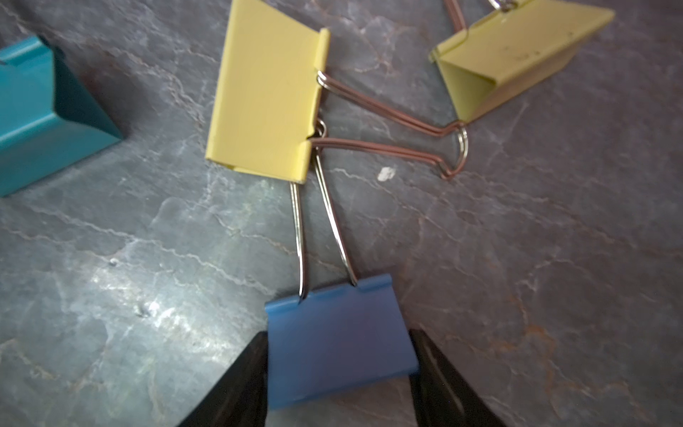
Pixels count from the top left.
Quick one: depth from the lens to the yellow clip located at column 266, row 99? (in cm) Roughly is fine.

8 cm

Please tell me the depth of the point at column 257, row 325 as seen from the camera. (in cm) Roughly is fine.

10 cm

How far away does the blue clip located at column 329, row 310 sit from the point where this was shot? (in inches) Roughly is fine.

4 in

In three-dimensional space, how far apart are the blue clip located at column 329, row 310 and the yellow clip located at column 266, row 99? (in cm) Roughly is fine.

8 cm

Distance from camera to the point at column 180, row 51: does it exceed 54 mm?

yes

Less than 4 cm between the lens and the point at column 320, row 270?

no

